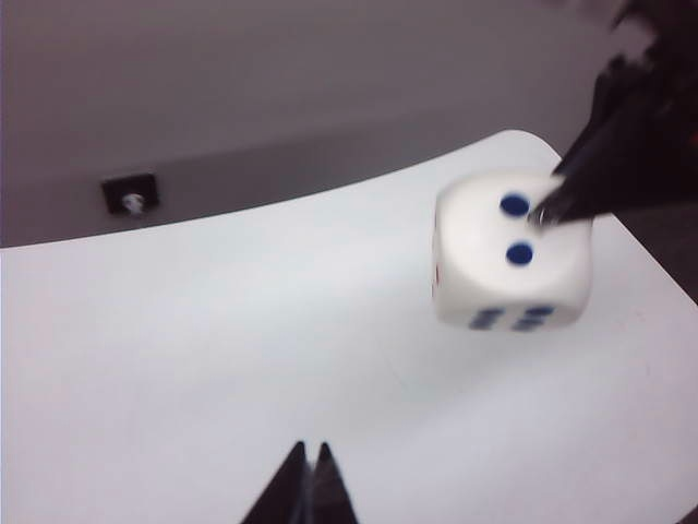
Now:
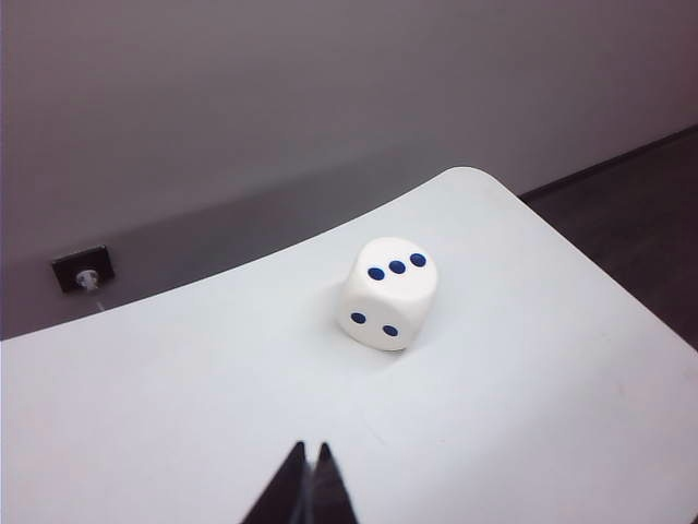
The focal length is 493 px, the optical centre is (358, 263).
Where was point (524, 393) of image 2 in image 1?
[549, 360]
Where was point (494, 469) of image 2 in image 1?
[510, 427]
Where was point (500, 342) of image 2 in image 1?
hidden
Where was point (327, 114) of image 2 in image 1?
[383, 61]
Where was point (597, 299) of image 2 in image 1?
[638, 278]
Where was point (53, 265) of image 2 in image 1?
[103, 185]
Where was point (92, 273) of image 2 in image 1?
[138, 198]
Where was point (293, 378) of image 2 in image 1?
[324, 315]
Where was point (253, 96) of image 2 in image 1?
[311, 34]
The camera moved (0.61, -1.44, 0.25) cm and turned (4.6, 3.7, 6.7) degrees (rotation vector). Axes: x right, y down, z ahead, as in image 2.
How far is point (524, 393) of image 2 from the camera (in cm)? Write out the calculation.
Same point in image 1: (549, 360)
Lens distortion: small
Corrected for the turn = (549, 360) rotated by (-4.6, -3.7, -6.7) degrees = (528, 378)
Disparity in y = 378 − 393 = -15 px
Pixels from centre = 378 − 263 = 115 px
Depth = (focal length × move down − pixels from centre × move ahead) ÷ disparity = (493 × (-1.44) − 115 × 0.25) ÷ (-15) = (-709.92 − 28.75) ÷ (-15) = -738.67 ÷ (-15) = 49.2 cm
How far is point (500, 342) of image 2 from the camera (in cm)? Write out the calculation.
Same point in image 1: hidden, so can't triangulate
Depth by eye ≈ 52.7 cm
